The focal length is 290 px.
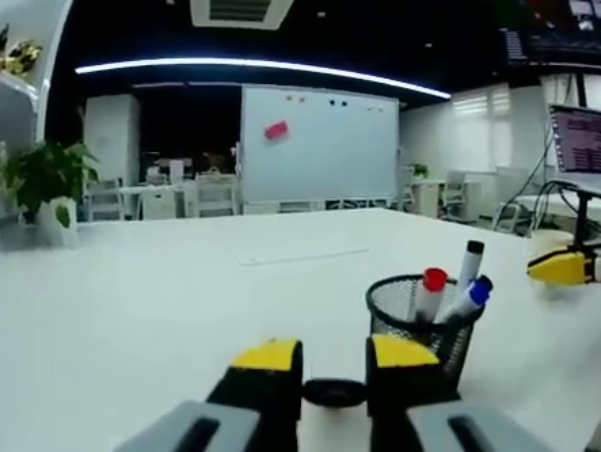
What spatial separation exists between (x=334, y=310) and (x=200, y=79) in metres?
5.771

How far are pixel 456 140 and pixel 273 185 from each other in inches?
200.51

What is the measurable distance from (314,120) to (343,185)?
0.383m

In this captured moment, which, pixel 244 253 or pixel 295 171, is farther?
pixel 295 171

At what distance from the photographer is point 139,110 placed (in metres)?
5.094

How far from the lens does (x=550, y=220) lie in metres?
1.760

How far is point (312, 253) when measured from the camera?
64.3 centimetres

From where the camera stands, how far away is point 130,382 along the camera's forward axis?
209mm

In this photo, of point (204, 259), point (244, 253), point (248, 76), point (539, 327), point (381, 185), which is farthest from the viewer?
point (248, 76)

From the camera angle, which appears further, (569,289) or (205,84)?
(205,84)

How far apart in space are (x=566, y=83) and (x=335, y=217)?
459.4 cm

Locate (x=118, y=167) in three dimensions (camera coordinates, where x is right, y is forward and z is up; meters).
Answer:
(-3.641, 4.738, 1.041)

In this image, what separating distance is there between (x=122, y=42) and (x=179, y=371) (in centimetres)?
410.0

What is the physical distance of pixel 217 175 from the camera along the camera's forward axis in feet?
10.915

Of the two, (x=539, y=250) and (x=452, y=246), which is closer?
(x=539, y=250)

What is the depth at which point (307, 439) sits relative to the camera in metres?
0.167

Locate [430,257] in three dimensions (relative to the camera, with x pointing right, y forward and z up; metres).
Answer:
(0.281, 0.574, -0.073)

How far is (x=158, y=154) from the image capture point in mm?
5530

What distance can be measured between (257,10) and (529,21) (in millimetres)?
2469

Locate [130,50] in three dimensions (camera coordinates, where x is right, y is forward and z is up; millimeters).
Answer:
(-2469, 2899, 2316)

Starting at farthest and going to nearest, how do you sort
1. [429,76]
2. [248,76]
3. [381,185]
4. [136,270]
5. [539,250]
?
[248,76] > [429,76] > [381,185] > [136,270] > [539,250]

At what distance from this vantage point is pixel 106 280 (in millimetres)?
445

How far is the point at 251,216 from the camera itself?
1155 mm
